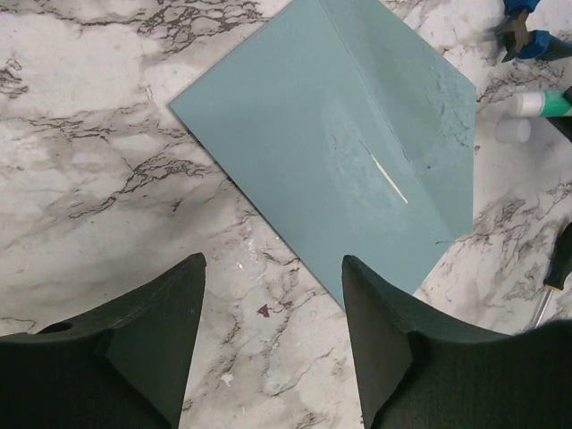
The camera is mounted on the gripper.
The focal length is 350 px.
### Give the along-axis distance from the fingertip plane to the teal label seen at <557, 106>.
About 0.145 metres along the axis.

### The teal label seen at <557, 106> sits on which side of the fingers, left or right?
The teal label seen at <557, 106>? right.

